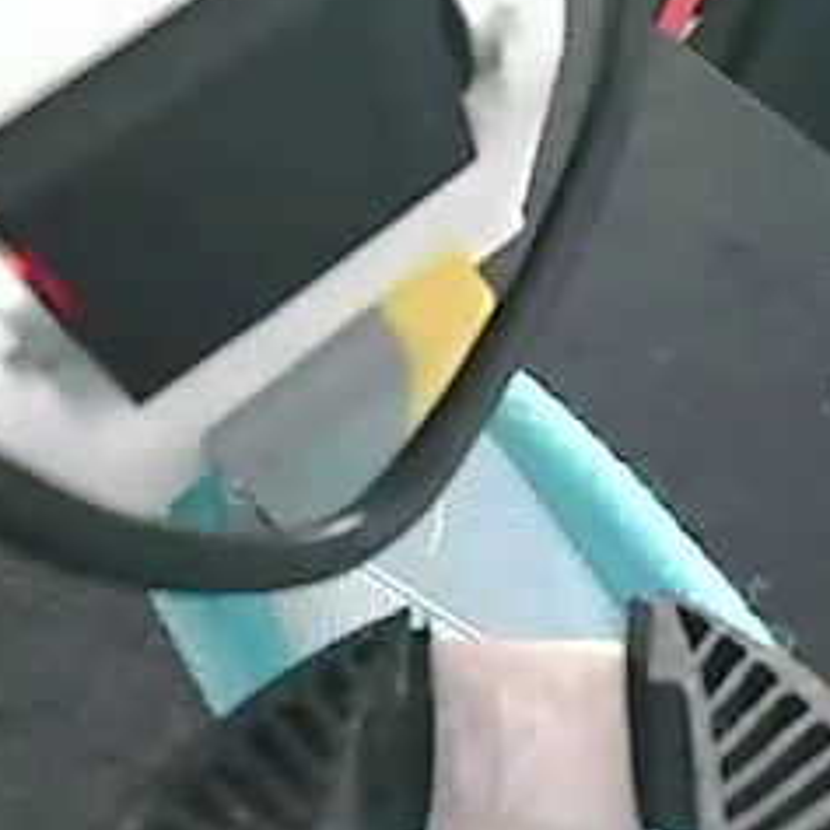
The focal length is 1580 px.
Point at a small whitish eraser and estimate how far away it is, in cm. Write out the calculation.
Location: (534, 733)
Edges: (436, 751), (628, 751)
Size in the image = 628 - 436 = 192 px
Physical size ~ 1.6 cm
Distance = focal length * physical size / size in the image = 1580 * 1.6 / 192 = 13.2 cm
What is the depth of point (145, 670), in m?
0.302
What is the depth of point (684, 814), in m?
0.121
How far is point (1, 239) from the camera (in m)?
0.129
